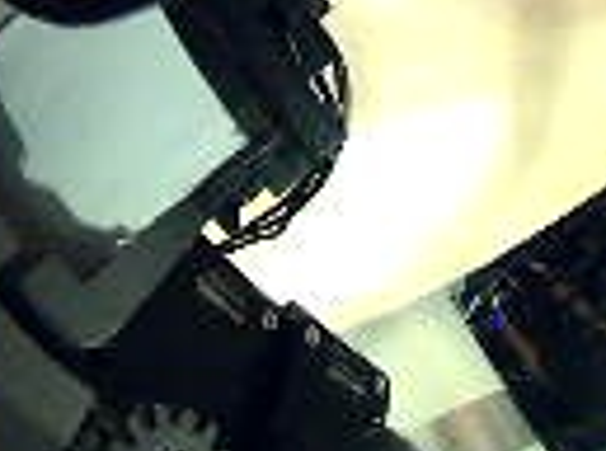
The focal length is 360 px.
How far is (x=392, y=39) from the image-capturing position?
3.93 inches

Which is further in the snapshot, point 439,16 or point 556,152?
point 556,152

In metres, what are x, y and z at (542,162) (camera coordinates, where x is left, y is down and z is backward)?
(-0.131, -0.026, -0.169)

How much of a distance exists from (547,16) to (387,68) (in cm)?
7.4

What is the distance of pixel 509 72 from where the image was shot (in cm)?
11.9

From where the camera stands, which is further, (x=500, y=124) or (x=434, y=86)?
(x=500, y=124)

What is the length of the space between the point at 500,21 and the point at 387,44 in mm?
47

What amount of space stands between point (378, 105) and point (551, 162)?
12.7 centimetres

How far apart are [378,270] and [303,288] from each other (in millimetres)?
41

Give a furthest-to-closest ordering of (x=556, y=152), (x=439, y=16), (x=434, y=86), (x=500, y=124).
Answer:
(x=556, y=152), (x=500, y=124), (x=434, y=86), (x=439, y=16)

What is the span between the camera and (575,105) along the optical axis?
5.64 inches

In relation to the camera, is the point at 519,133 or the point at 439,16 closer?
the point at 439,16

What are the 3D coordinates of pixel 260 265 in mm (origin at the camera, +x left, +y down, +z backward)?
(19, 19, -173)

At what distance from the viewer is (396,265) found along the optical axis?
7.93 inches

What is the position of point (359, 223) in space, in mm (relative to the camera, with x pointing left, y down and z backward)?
(-25, -1, -165)

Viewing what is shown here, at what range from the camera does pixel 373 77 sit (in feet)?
0.36

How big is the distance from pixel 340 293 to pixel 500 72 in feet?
0.47

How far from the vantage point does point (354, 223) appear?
0.541 ft

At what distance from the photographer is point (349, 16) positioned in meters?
0.09

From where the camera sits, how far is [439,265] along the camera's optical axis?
0.22 meters

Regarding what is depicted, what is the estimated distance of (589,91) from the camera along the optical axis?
0.14 meters

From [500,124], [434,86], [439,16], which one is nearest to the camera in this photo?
[439,16]

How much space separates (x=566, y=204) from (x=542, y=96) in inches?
4.73
